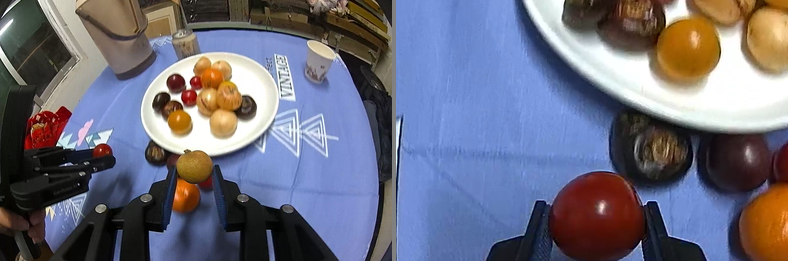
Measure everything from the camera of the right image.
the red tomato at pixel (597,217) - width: 3.0 centimetres
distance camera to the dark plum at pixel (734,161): 18.4 centimetres
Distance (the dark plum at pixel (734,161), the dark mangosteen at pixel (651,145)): 4.6 centimetres
